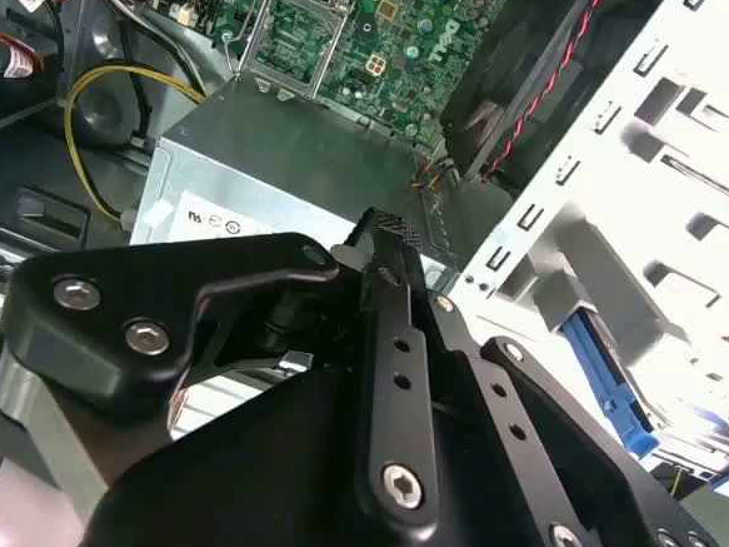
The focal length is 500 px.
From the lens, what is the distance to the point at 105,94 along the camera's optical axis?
334 mm

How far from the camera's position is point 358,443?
0.223 ft

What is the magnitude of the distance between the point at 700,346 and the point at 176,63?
0.50 meters

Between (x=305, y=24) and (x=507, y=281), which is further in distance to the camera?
(x=507, y=281)

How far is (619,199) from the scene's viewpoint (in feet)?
1.23

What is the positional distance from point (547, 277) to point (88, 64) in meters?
0.37

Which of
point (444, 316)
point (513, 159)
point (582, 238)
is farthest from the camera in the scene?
point (582, 238)

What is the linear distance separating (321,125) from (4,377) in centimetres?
25.8

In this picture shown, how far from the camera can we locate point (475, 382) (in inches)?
3.69

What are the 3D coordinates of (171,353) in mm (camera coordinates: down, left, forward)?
(11, 27, 70)

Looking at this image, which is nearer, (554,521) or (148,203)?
(554,521)

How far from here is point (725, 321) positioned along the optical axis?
44.3 cm

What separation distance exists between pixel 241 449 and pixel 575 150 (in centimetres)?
16.4

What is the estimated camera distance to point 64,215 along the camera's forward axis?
227mm

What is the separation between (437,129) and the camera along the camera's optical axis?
1.093ft

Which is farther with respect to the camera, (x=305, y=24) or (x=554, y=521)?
(x=305, y=24)

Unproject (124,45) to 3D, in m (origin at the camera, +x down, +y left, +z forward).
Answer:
(-0.148, 0.156, 0.314)

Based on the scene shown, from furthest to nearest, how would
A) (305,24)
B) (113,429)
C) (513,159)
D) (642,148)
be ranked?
(642,148), (305,24), (513,159), (113,429)

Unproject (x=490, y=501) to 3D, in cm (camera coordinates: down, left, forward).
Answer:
(3.5, -1.9, 7.6)

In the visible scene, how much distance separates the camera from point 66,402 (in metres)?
0.07

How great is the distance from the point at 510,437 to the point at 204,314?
56mm

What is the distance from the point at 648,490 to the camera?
3.47 inches

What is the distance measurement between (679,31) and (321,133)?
184 mm
